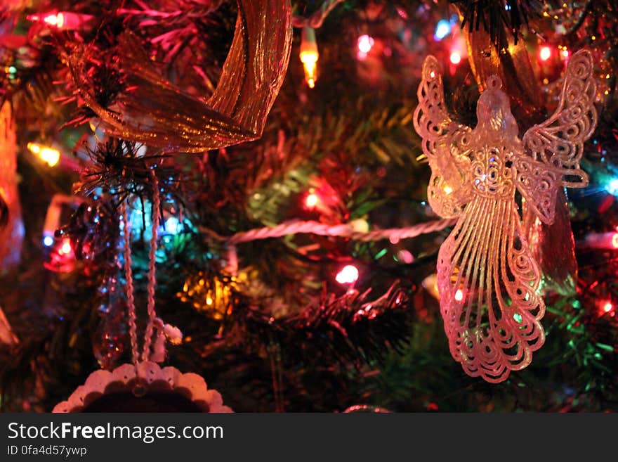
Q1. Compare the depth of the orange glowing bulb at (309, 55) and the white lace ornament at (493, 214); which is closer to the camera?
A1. Of the orange glowing bulb at (309, 55) and the white lace ornament at (493, 214), nearest the camera position is the white lace ornament.

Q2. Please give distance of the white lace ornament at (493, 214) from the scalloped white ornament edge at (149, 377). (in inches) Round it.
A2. The segment joining the white lace ornament at (493, 214) and the scalloped white ornament edge at (149, 377) has a length of 6 in.

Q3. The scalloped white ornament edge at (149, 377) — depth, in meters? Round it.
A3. The range from the camera to the scalloped white ornament edge at (149, 377) is 0.42 m.

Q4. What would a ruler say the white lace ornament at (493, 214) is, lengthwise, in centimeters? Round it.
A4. Physically, the white lace ornament at (493, 214) is about 10 cm in length.

